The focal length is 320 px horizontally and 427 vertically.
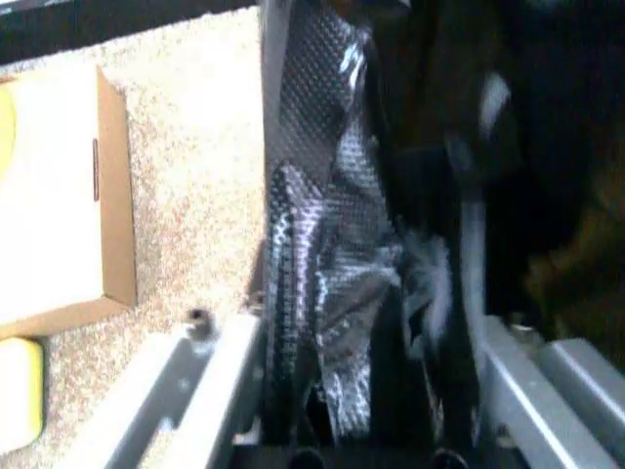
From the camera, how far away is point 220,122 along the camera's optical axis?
35.2 cm

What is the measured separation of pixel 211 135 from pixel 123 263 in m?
0.134

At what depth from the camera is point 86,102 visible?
0.941 feet

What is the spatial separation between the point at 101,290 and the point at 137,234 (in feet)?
0.241

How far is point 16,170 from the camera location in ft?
0.878

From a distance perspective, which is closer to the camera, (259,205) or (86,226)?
(86,226)

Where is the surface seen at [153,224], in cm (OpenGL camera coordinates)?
(-15.8, 1.0, -32.2)

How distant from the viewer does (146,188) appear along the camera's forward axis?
33.0 centimetres

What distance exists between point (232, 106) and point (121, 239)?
0.157 metres

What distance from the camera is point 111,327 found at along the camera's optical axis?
0.298m

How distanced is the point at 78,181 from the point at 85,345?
0.378ft

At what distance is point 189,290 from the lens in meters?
0.310

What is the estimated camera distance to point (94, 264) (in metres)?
0.253

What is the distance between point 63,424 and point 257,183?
0.788 feet

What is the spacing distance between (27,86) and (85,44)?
0.110 metres

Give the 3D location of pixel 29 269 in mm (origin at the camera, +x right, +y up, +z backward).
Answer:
(-223, -19, -251)

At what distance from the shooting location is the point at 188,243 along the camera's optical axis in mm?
321

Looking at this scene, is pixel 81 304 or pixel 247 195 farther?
pixel 247 195

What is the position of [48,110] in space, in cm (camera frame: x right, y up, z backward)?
(-23.1, 8.4, -27.8)

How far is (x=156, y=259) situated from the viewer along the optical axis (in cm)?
31.5

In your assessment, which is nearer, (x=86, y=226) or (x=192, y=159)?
(x=86, y=226)
